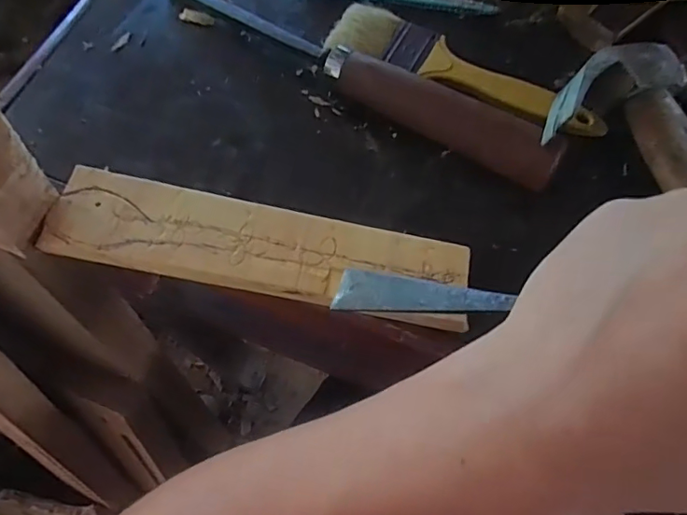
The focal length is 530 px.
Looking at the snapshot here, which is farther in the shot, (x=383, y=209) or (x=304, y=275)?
(x=383, y=209)

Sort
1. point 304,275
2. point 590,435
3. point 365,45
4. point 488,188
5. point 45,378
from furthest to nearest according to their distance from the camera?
point 45,378 → point 365,45 → point 488,188 → point 304,275 → point 590,435

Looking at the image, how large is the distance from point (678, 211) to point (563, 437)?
0.068 meters

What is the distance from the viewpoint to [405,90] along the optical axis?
0.302 meters

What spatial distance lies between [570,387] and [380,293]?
0.408ft

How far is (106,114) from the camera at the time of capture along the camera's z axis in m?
0.349

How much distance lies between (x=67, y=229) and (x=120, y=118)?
3.58 inches

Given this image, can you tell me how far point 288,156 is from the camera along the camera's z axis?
32.6 centimetres

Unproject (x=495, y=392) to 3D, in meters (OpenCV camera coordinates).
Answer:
(0.041, 0.036, 0.141)

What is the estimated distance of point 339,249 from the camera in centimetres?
28.0

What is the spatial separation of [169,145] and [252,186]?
2.51 inches

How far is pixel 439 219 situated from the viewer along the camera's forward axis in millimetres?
304

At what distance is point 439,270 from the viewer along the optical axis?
0.893 feet

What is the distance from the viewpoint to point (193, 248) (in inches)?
11.21

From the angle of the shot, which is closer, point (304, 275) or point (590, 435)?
point (590, 435)

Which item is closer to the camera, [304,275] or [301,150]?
[304,275]

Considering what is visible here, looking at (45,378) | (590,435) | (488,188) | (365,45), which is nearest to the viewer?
(590,435)

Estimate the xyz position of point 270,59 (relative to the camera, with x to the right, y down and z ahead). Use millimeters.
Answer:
(-49, -132, 357)

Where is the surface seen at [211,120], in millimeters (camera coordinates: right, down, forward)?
(-84, -87, 342)

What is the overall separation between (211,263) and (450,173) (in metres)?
0.148

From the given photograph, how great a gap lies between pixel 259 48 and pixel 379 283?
7.95 inches

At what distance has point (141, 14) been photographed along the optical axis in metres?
0.380

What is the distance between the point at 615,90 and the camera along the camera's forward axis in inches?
11.14
